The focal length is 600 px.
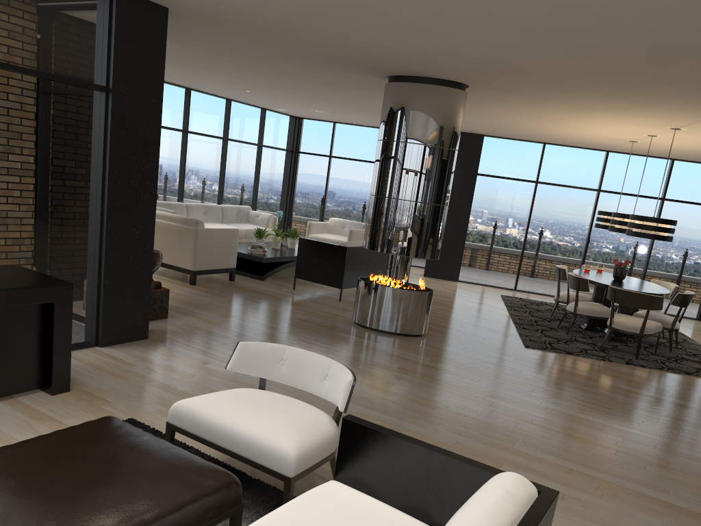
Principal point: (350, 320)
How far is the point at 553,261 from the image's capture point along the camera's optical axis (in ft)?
37.1

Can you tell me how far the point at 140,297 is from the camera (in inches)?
206

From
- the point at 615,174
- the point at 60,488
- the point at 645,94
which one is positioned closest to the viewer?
the point at 60,488

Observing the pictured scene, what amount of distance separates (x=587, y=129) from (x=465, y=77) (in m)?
3.36

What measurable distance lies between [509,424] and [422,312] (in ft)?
7.87

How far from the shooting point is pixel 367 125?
12.5m

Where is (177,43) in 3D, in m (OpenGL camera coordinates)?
(-1.79, 2.87, -6.26)

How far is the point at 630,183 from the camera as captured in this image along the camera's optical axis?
10786mm

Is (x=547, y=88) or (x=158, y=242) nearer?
(x=547, y=88)

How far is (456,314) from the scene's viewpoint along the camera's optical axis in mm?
8448

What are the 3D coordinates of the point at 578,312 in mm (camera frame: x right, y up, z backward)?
(3009, 109, -7966)

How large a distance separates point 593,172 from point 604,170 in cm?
19

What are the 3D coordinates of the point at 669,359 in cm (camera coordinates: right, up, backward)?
(392, -48, -743)

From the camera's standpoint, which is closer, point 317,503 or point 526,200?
point 317,503

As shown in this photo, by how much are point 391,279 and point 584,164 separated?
6.00 metres

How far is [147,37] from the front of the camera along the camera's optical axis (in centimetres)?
469

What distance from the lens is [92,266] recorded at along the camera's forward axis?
4.87 meters

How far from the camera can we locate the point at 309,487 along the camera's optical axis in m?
3.24

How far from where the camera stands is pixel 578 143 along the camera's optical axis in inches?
405

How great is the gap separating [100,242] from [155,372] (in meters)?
1.16

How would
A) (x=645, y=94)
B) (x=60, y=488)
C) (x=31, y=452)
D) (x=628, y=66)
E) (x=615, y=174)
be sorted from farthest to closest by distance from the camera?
(x=615, y=174)
(x=645, y=94)
(x=628, y=66)
(x=31, y=452)
(x=60, y=488)

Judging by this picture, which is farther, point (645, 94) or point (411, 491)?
point (645, 94)

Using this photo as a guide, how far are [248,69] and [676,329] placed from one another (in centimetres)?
635
